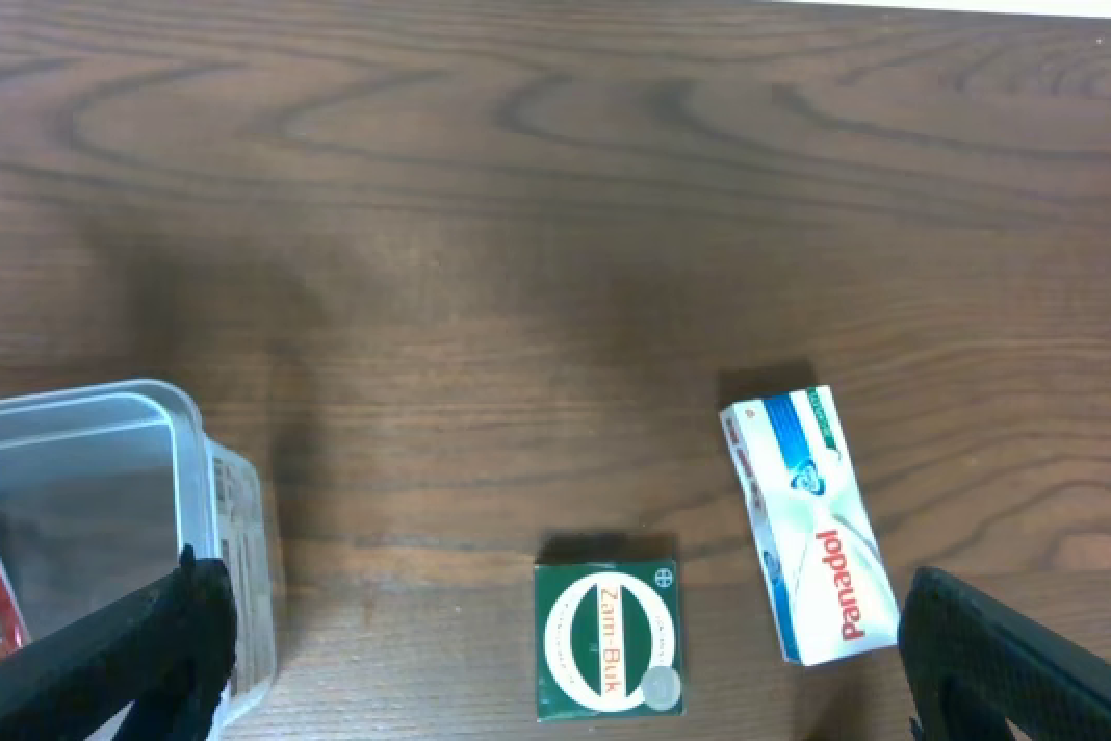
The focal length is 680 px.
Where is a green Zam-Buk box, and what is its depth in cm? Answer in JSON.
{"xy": [606, 602], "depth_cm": 29.0}
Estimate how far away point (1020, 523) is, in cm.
34.5
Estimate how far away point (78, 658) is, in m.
0.066
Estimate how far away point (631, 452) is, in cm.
33.6
